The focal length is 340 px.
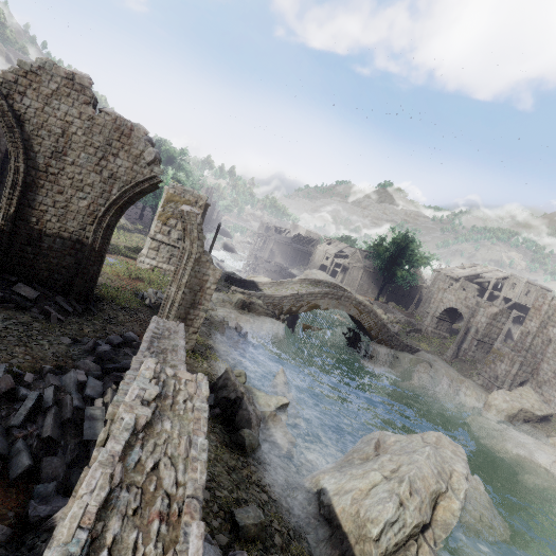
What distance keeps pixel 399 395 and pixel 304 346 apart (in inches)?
314

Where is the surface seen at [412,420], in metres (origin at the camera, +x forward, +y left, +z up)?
(21.46, -8.55, -9.06)

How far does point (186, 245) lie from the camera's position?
13.4 m

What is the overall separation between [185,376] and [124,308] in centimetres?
1176

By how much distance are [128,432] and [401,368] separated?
101 feet

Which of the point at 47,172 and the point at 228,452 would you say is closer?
the point at 228,452

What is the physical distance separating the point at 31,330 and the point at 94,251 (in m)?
3.45

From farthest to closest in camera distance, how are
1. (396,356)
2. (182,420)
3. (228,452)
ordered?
(396,356), (228,452), (182,420)

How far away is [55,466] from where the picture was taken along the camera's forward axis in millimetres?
6074

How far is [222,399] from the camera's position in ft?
38.7

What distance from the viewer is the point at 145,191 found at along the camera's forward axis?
40.9 feet

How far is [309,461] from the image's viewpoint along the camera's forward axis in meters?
12.2

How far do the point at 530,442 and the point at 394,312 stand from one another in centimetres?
2660

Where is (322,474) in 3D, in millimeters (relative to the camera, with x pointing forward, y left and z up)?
(10374, -1362, -5956)

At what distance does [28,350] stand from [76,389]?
2.66 meters

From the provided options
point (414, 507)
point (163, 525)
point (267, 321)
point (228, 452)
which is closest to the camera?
point (163, 525)

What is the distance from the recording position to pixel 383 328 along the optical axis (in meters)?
31.7

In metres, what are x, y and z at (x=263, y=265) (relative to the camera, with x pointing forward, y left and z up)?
(78.78, 3.33, 2.95)

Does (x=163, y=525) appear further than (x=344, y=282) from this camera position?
No

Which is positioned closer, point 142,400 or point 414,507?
point 142,400

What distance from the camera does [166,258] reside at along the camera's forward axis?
23440 millimetres

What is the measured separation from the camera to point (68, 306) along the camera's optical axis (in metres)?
12.0

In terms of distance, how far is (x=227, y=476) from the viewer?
8.62 meters
